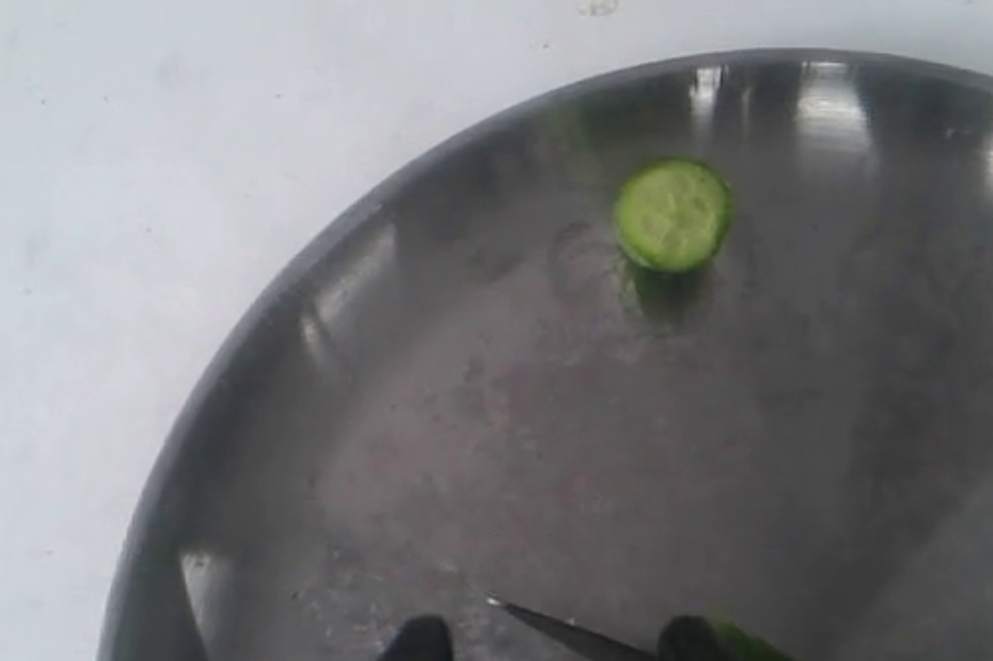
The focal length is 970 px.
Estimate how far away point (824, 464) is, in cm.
19.5
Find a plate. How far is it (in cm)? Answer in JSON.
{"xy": [881, 442], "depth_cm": 19.6}
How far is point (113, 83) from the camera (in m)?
0.228
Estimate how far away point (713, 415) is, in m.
0.198
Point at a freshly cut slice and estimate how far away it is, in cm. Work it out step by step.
Location: (674, 206)
Edge pixels: (614, 215), (729, 215)
Span in the image = 729 - 614 = 115 px
Actual span: about 2.3 cm
Distance from the camera = focal length * actual span / span in the image = 970 * 2.3 / 115 = 19.4 cm
